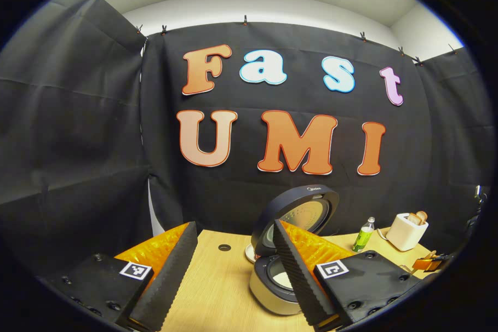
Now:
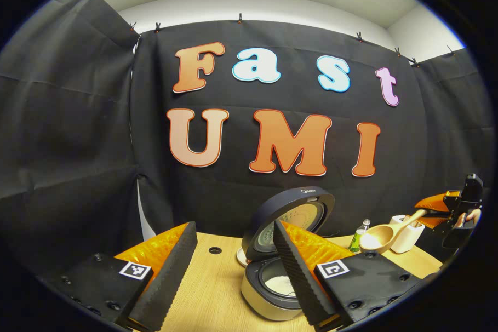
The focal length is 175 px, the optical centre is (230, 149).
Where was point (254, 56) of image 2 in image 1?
[260, 58]
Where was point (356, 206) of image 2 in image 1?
[361, 203]
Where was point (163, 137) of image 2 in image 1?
[173, 138]
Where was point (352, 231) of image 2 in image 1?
[357, 229]
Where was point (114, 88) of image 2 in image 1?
[124, 91]
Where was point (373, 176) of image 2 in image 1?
[378, 175]
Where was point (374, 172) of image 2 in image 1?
[379, 171]
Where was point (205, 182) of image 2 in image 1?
[215, 181]
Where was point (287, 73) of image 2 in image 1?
[293, 74]
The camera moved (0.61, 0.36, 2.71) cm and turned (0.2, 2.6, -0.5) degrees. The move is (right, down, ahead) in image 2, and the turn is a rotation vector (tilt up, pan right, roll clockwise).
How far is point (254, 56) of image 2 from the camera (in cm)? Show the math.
Match in image 1: (260, 58)
Lens distortion: too large to triangulate
Estimated depth ≈ 79.7 cm
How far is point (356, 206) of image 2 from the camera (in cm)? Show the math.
Match in image 1: (361, 203)
Lens distortion: too large to triangulate
Estimated depth ≈ 72.5 cm
